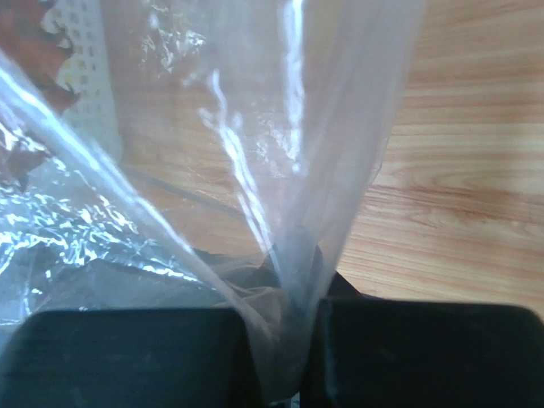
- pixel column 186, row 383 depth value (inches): 1.2
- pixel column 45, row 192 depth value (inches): 11.9
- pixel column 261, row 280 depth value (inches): 3.9
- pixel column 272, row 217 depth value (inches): 9.6
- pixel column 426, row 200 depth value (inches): 7.4
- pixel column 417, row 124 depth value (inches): 7.1
